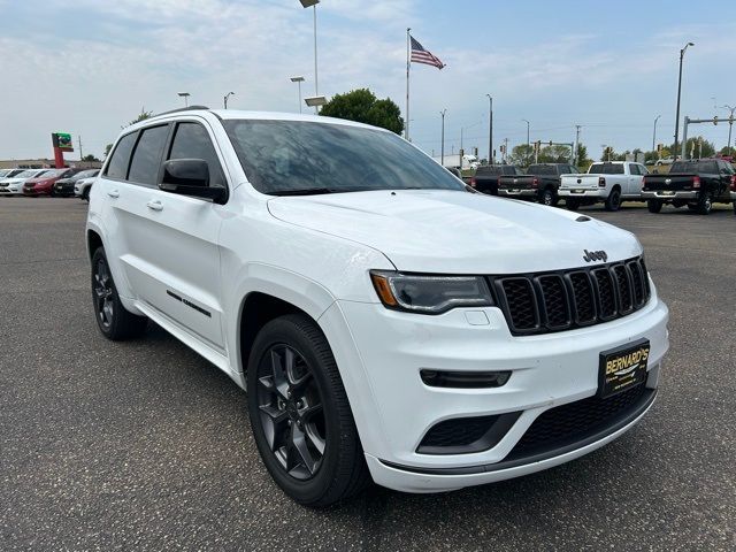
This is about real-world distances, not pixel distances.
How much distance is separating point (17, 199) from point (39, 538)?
116 ft

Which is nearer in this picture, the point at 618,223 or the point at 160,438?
the point at 160,438

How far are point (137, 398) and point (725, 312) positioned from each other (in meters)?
5.65

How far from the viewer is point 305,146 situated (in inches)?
134

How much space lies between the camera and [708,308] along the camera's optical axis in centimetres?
615

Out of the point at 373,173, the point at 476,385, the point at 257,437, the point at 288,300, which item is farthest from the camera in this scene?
the point at 373,173

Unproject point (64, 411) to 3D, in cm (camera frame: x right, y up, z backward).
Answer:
(-184, -82, -354)

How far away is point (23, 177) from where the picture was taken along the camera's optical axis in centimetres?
3634

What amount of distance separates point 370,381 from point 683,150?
157 feet

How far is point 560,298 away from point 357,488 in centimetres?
108

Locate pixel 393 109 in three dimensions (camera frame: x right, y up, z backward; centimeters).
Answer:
(254, 1633, -5722)

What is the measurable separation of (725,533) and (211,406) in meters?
2.73

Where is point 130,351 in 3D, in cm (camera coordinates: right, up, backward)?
(-190, -60, -466)

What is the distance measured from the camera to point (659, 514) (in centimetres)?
250

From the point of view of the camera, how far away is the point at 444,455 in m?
2.02

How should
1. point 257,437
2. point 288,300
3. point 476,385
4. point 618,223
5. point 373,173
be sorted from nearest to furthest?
1. point 476,385
2. point 288,300
3. point 257,437
4. point 373,173
5. point 618,223

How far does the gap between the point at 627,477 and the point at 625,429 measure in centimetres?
53

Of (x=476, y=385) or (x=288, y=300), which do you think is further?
(x=288, y=300)

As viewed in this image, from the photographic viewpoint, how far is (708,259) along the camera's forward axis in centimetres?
963

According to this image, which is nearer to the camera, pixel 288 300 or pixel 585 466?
pixel 288 300

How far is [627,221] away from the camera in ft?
58.3

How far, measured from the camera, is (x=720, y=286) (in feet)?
24.0

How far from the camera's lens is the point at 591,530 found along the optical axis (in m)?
2.39
